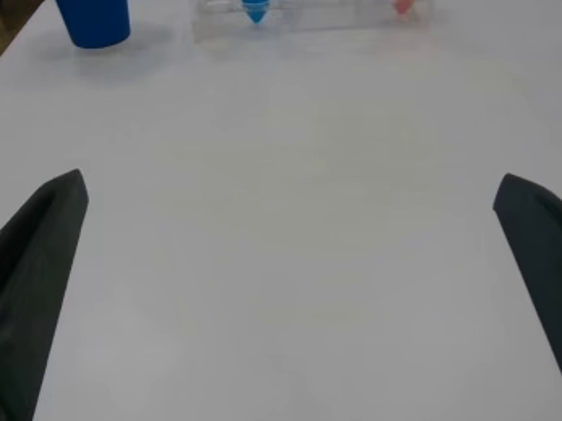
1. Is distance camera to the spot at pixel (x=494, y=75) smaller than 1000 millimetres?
Yep.
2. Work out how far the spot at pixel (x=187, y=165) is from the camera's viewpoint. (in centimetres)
36.7 centimetres.
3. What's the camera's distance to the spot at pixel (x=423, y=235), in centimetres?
31.4 centimetres.
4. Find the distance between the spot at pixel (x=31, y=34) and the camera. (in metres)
0.535 metres.
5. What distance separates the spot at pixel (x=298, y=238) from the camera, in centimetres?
31.4 centimetres.
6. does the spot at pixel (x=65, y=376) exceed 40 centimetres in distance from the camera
Nope.
